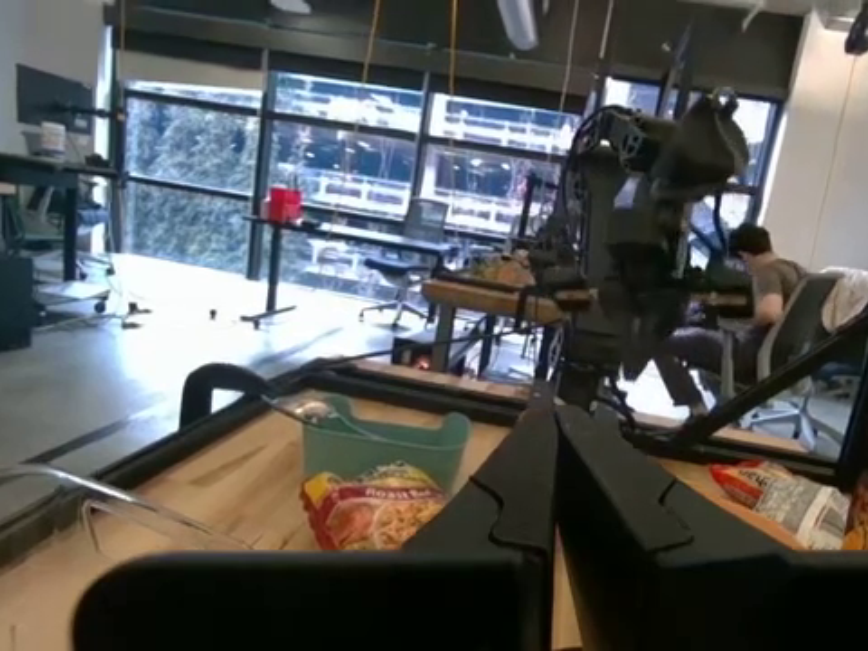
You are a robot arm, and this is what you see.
To center the ramen packet near <367, 512> on the gripper's axis, what sideways and vertical motion is required? Reply in plain English.
Answer: The sideways and vertical offset from the gripper's axis to the ramen packet near <367, 512> is 11.0 centimetres to the left and 20.8 centimetres down.
Tell me the distance from the viewpoint to the ramen packet near <367, 512>. Reply in plain English.
Answer: The camera depth at the ramen packet near <367, 512> is 41.8 centimetres.
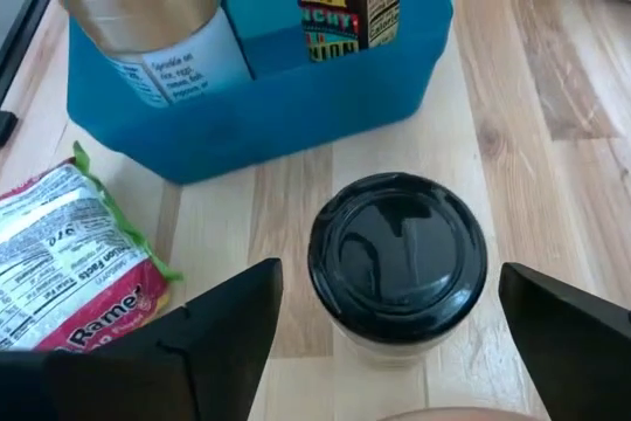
Tell me the distance from the viewpoint to the black lid near <397, 253>. Reply in plain English.
Answer: The camera depth at the black lid near <397, 253> is 9.1 centimetres.
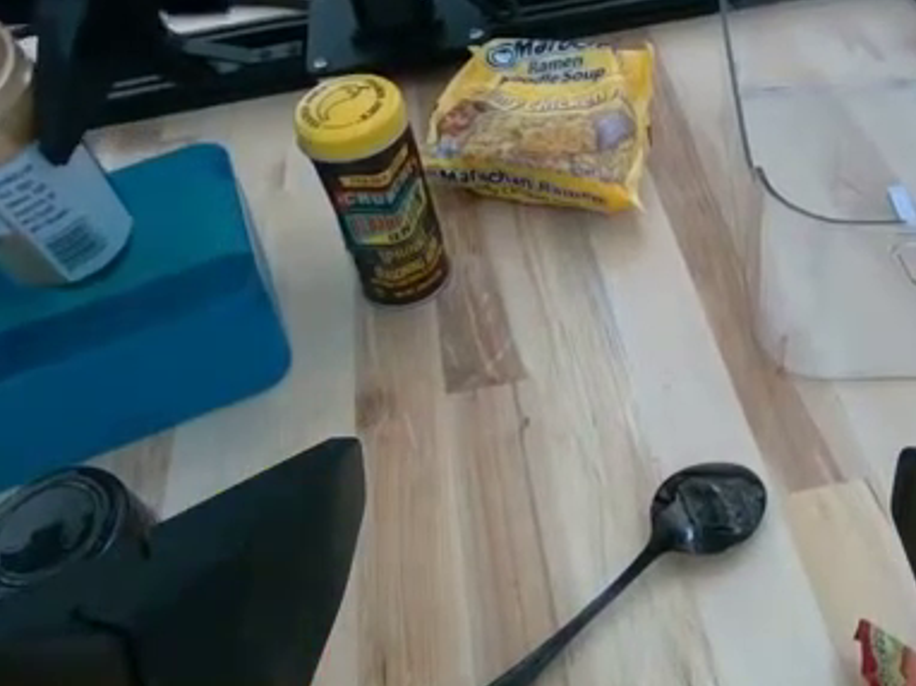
Tell me the distance from the viewpoint to the lid near <351, 111>. Reply in plain English.
Answer: The camera depth at the lid near <351, 111> is 33.8 centimetres.
